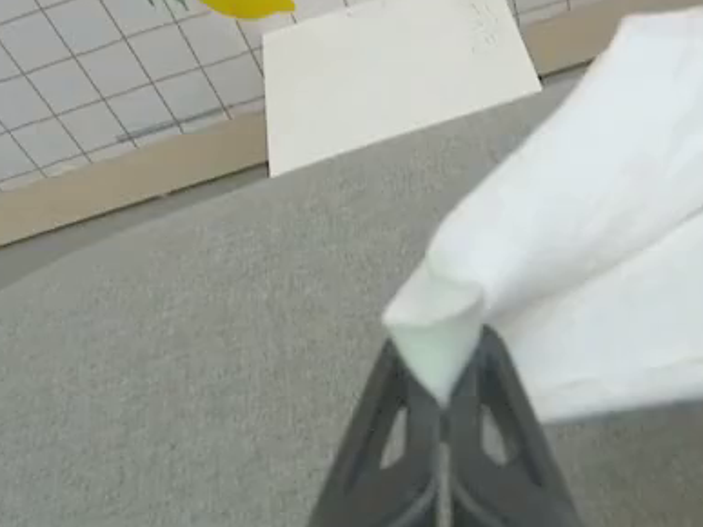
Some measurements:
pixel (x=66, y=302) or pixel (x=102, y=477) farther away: pixel (x=66, y=302)
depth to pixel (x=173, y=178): 93 cm
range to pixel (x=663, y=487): 20 cm
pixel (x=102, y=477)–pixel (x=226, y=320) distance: 6 cm
